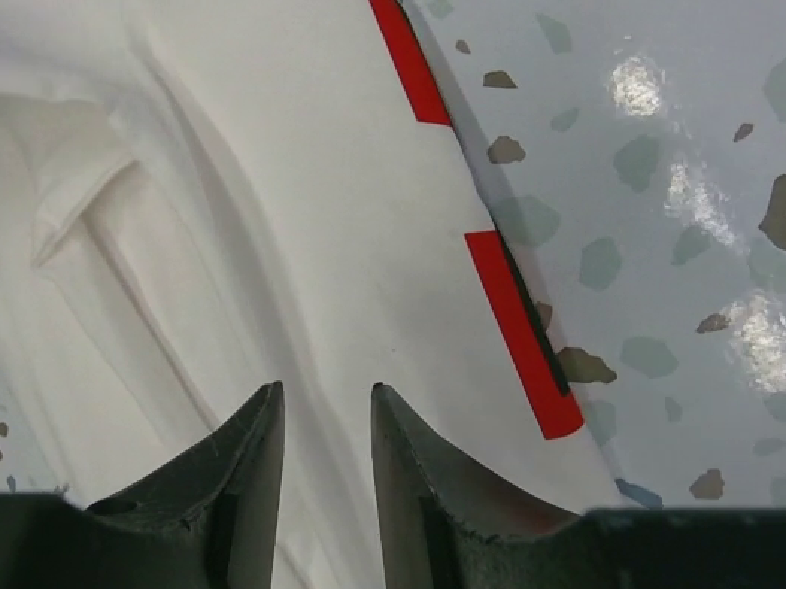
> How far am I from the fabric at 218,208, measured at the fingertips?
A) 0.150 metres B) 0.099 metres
B
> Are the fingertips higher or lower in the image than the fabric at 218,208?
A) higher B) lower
B
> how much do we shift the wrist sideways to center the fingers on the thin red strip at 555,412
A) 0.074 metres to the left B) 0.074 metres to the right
B
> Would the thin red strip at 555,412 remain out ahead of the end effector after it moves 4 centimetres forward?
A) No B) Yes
A
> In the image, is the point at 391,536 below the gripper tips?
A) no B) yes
B
